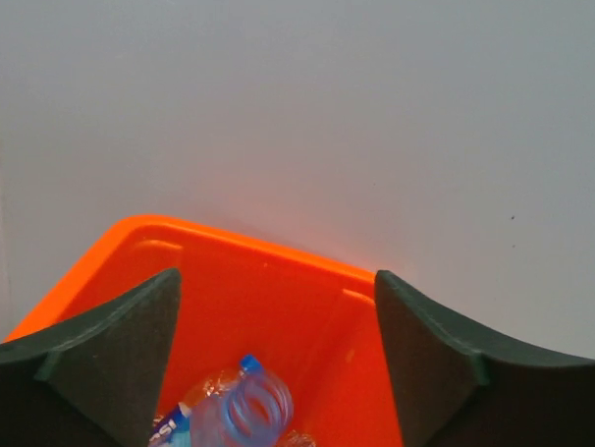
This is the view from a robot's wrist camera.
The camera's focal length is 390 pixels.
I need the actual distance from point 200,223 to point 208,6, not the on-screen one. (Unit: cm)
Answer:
21.8 centimetres
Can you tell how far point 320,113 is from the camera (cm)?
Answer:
36.5 centimetres
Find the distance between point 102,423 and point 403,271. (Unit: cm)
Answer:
36.3 centimetres
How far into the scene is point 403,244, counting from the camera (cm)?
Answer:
40.1 centimetres
